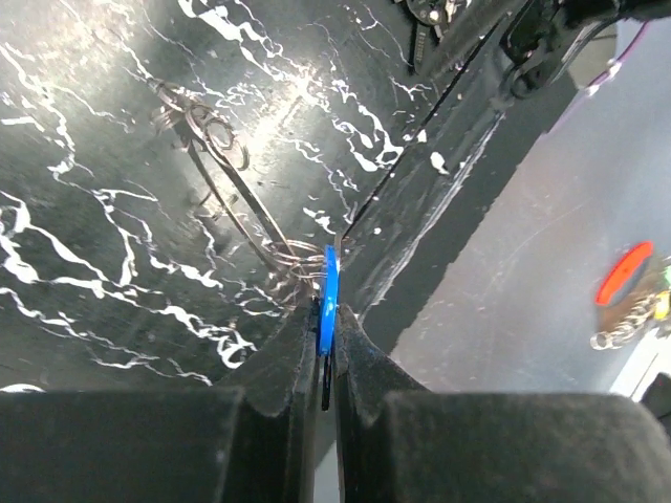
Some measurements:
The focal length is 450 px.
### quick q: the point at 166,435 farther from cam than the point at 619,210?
no

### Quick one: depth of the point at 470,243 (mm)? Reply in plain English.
473 mm from the camera.

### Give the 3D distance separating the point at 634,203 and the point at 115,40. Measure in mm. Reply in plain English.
About 613 mm.

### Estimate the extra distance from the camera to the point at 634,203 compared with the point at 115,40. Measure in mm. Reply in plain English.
Estimated 289 mm.

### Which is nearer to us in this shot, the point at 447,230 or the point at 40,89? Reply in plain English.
The point at 40,89 is closest.

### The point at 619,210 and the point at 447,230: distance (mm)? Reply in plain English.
Somewhere around 277 mm.

